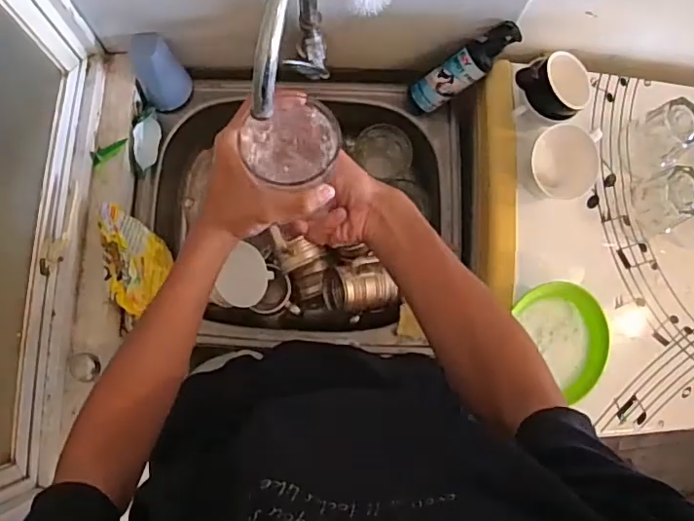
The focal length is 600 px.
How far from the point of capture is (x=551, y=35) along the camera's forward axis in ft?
2.508

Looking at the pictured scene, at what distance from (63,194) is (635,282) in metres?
0.809

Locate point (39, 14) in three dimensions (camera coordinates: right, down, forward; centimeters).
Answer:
(-36.0, -29.2, 60.0)

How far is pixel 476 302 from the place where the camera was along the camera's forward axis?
1.698 feet

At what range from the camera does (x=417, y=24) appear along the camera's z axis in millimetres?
739

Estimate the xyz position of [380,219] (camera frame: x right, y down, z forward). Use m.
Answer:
(0.032, -0.039, 0.583)

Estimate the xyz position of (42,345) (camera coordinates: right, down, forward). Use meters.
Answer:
(-0.396, 0.125, 0.719)

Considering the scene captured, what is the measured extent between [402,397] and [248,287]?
0.356 metres

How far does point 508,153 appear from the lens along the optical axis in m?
0.783

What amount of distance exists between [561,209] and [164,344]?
1.814 ft

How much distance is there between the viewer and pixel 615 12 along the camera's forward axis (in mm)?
732

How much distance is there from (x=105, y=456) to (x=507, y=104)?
65.0 cm

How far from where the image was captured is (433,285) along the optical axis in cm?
53.8

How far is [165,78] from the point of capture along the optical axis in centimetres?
77.8

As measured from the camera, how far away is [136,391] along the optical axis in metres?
0.459

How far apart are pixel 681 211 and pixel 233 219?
1.863 feet

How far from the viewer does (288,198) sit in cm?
50.0

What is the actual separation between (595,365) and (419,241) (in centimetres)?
33.2
